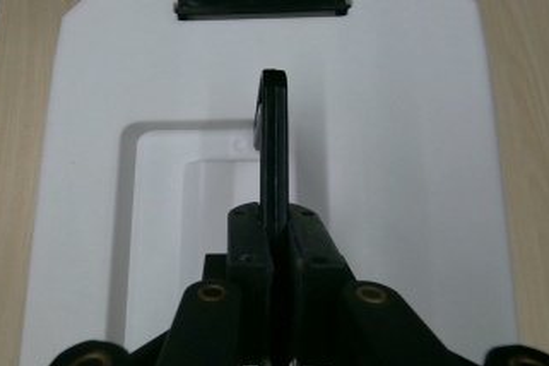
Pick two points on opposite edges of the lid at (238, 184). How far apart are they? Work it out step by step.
Real size ≈ 15.7 cm
Opposite edges: (38, 202), (498, 162)
Size in pixels = √((498 − 38)² + (202 − 162)²) = 462 px
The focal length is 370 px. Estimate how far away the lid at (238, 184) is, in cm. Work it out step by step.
Distance from the camera = focal length × real size / size in pixels = 370 × 15.7 / 462 = 12.6 cm
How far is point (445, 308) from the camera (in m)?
0.107
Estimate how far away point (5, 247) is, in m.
0.312
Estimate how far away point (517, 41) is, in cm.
34.7
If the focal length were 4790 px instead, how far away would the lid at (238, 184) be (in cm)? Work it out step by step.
Distance from the camera = focal length × real size / size in pixels = 4790 × 15.7 / 462 = 162.8 cm
